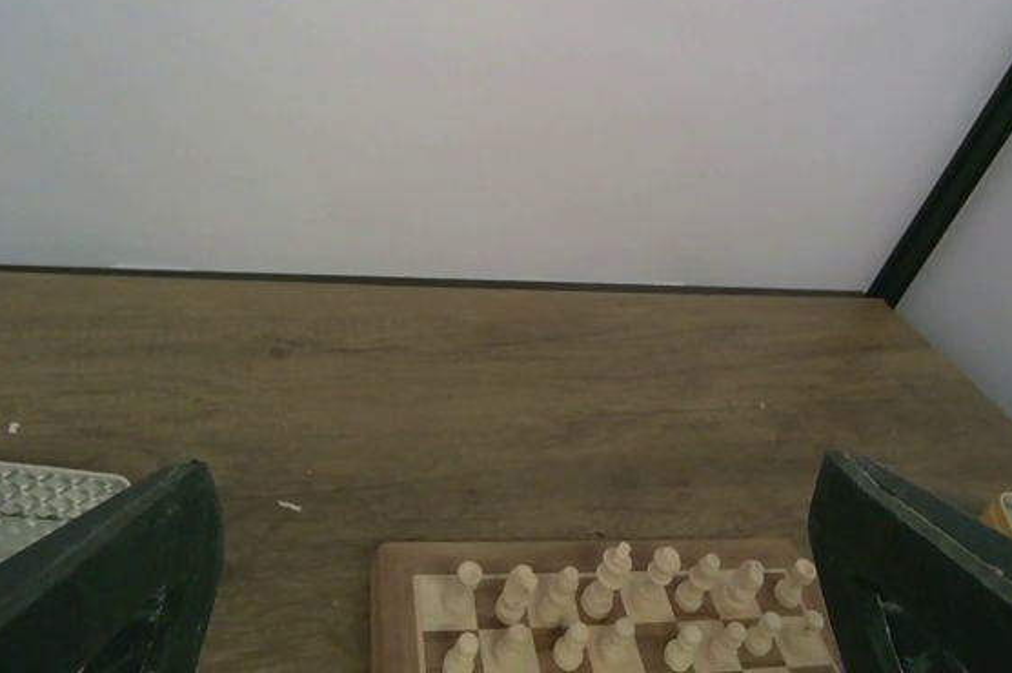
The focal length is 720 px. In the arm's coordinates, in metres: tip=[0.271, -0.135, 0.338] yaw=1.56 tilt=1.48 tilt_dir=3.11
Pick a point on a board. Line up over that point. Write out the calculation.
Board: pixel (415, 632)
Going straight down, the gripper lands: below the image
Gap right in the image ≈ 0.021 m
Gap up in the image ≈ 0.159 m
Image right, in the arm's axes = (cos(yaw), sin(yaw)) = (cos(1.56), sin(1.56)) = (0.011, 1.000)
Image up, in the arm's axes = (-sin(yaw), cos(yaw)) = (-1.000, 0.011)
Move = gap right * image right + gap up * image up = 0.021 * (0.011, 1.000) + 0.159 * (-1.000, 0.011) = (-0.159, 0.023) m
New position = tip + move = (0.271, -0.135) + (-0.159, 0.023) = (0.112, -0.112) m
Distance to move = sqrt((-0.159)^2 + 0.023^2) = 0.161 m
Lined up to begin with (within 0.02 m)? 0.161 >= 0.02, so no
